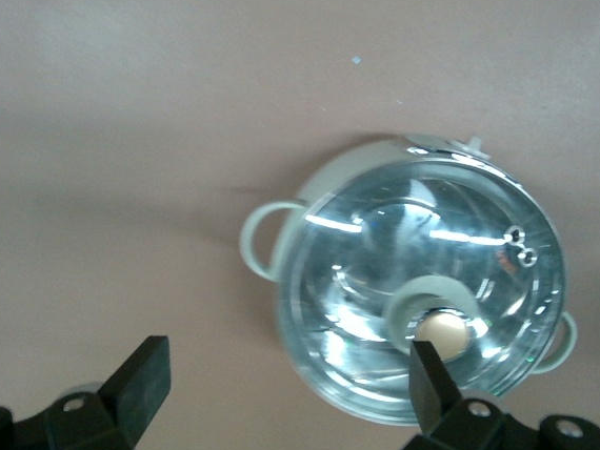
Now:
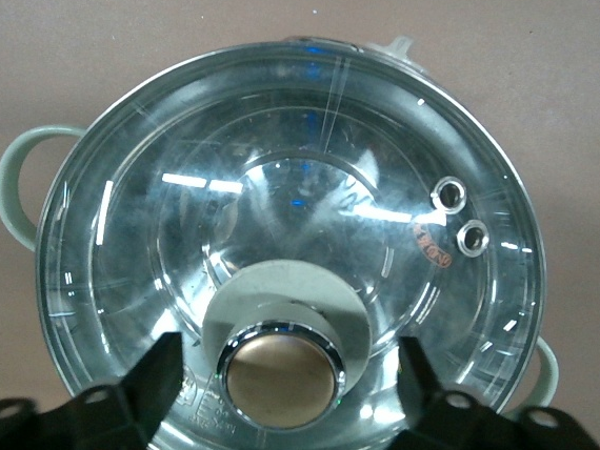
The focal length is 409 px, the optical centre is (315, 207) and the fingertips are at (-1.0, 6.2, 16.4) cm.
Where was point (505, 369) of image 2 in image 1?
[545, 330]
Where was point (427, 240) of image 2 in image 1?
[504, 260]
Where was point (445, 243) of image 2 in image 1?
[513, 261]
